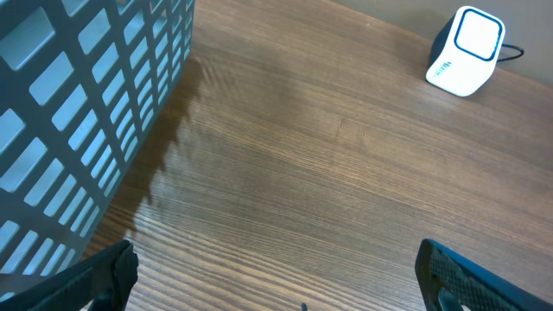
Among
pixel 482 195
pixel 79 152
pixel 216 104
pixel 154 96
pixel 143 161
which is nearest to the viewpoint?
pixel 79 152

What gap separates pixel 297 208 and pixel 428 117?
28.1 cm

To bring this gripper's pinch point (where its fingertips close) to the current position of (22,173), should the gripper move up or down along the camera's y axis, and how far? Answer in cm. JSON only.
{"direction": "up", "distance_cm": 2.6}

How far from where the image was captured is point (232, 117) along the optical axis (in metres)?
0.370

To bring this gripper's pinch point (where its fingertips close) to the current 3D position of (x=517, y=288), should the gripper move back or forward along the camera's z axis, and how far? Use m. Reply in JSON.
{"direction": "back", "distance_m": 0.033}

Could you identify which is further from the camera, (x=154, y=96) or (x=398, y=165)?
(x=398, y=165)

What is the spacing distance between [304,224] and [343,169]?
9.4cm

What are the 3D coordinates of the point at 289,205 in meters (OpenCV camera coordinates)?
(0.014, 0.057, 0.329)

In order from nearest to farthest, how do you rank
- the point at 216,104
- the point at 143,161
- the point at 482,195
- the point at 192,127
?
the point at 143,161 → the point at 192,127 → the point at 216,104 → the point at 482,195

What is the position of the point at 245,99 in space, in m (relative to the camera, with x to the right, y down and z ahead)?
(-0.043, -0.078, 0.389)

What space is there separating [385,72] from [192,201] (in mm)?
383

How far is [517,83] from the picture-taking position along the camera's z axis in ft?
1.820

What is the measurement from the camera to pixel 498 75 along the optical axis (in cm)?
55.5

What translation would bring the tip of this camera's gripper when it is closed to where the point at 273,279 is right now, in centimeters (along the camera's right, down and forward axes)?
(-0.3, 9.3, 19.1)

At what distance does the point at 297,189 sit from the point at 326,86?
0.183 metres

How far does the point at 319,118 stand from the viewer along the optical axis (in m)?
0.401

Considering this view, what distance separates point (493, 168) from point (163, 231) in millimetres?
478

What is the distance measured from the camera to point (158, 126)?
340 millimetres

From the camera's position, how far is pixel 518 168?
0.441 meters

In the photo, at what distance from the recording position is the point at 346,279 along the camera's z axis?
0.992 feet

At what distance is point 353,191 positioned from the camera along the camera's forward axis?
1.168 ft

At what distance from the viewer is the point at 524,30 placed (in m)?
0.519

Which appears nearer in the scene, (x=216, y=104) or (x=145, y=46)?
(x=145, y=46)

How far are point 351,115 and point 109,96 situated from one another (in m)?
0.323

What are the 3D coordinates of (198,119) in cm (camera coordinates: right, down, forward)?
(-10.0, -4.7, 35.7)

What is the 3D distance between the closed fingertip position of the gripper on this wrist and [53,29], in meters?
0.131

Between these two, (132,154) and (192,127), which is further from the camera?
(192,127)
